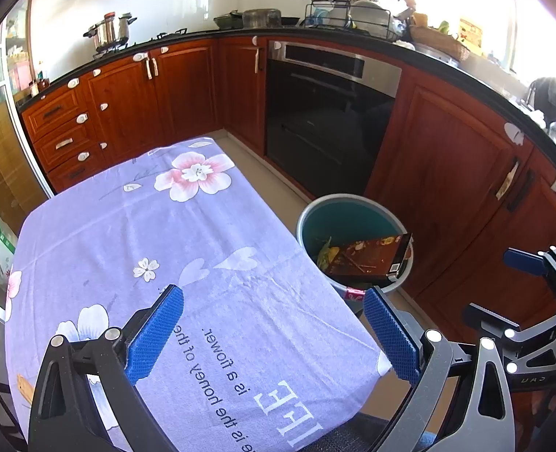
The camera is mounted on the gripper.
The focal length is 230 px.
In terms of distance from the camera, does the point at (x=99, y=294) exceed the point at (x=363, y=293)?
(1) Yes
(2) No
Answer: 2
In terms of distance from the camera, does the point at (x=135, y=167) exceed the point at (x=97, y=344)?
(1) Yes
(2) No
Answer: 1
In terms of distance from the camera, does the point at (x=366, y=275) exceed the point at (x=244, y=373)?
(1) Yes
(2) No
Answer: 1
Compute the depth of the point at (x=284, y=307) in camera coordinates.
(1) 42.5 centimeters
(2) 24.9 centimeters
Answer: 2
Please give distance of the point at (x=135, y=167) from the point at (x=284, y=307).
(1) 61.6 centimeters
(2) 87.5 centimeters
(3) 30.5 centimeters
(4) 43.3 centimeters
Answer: 4
